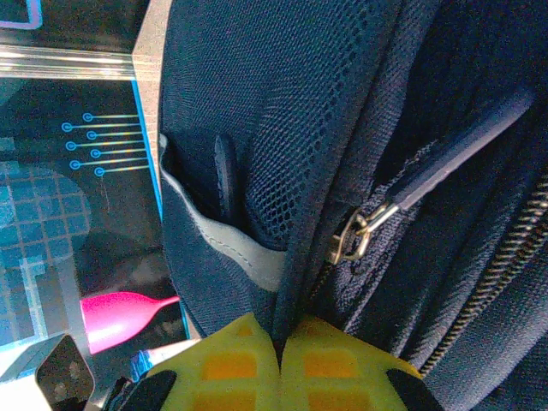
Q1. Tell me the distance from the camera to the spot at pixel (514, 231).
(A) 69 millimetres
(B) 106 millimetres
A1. (A) 69 millimetres

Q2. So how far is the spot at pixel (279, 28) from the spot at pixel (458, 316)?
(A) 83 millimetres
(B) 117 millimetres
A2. (A) 83 millimetres

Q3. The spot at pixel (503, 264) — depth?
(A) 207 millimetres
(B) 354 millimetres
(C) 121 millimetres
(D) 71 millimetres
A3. (D) 71 millimetres

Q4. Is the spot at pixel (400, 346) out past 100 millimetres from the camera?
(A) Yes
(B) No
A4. (B) No

